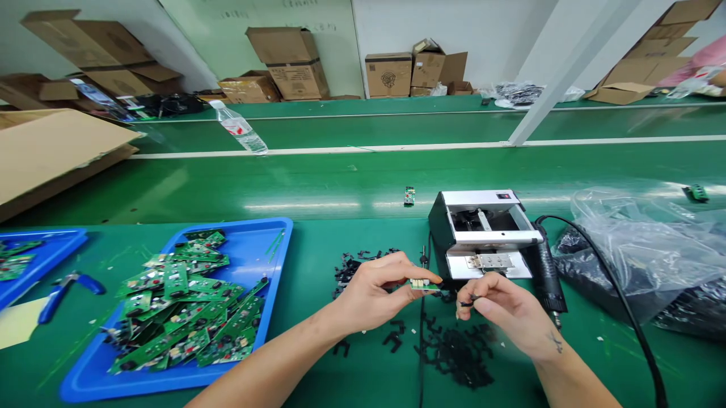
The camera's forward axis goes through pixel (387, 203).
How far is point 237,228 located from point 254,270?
14.9 centimetres

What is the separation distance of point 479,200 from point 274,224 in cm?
45.4

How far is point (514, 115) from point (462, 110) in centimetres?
27.7

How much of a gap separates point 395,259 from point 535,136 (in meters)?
1.43

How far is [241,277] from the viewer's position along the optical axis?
370 millimetres

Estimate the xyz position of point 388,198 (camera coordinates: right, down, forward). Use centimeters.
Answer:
(0.3, -1.9, 50.8)

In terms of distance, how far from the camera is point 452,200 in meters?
0.30

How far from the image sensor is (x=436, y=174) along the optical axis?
58.7 cm

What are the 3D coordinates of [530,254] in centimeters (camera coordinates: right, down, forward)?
(29.7, 13.8, 36.7)

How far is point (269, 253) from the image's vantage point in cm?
39.9

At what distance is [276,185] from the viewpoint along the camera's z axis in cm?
58.7

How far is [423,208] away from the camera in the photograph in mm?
486

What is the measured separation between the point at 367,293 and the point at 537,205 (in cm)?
53.7

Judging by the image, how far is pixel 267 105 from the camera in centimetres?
114.2

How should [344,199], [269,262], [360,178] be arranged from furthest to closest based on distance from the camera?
[360,178]
[344,199]
[269,262]

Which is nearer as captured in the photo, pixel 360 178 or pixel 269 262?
pixel 269 262

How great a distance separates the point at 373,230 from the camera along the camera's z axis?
0.43 m

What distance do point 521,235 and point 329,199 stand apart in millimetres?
453

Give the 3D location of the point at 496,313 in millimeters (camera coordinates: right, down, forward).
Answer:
(120, 160, 195)

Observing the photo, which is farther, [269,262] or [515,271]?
[269,262]

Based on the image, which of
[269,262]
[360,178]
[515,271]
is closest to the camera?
[515,271]

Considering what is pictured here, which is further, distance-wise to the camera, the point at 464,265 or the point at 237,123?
the point at 237,123

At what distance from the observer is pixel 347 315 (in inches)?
7.64
